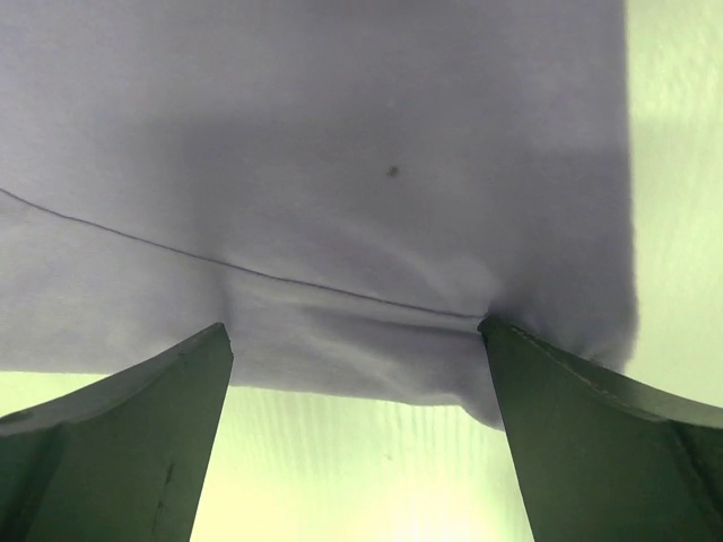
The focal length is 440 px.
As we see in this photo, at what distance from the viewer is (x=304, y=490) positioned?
207 millimetres

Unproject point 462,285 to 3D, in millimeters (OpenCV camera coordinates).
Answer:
(34, 3, 149)

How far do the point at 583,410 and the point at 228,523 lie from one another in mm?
207

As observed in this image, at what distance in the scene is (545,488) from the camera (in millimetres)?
104

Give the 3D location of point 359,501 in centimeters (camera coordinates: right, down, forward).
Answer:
(-0.1, 10.6, 20.7)

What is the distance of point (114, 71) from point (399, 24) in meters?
0.085

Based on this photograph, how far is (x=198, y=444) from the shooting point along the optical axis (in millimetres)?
119

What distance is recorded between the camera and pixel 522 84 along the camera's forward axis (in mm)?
120

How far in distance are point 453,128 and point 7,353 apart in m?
0.204

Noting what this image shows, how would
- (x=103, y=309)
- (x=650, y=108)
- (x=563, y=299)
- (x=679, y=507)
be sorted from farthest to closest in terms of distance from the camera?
(x=103, y=309)
(x=563, y=299)
(x=650, y=108)
(x=679, y=507)

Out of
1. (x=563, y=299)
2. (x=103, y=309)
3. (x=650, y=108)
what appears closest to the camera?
(x=650, y=108)

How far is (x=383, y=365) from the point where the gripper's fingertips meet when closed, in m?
0.025

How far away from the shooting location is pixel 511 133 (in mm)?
126

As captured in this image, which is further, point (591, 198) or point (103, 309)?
point (103, 309)

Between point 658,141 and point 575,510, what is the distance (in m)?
0.100

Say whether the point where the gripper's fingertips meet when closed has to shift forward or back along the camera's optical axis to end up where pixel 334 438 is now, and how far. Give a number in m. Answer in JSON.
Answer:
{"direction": "forward", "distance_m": 0.039}

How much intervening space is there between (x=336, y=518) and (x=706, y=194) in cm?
20.2

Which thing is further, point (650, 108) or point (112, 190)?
point (112, 190)

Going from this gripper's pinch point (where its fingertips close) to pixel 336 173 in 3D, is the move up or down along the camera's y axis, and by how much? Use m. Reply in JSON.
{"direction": "up", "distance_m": 0.050}

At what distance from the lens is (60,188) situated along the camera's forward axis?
149 mm

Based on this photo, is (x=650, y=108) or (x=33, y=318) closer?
(x=650, y=108)

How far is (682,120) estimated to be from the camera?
0.119m

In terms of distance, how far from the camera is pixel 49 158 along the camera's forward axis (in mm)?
145

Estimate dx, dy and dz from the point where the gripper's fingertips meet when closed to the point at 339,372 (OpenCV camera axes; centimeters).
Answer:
(-0.8, 1.9, 2.2)

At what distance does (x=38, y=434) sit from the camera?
62 mm

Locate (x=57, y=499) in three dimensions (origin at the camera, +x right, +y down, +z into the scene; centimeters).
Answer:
(-4.5, 3.3, 6.5)

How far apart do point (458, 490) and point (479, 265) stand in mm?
111
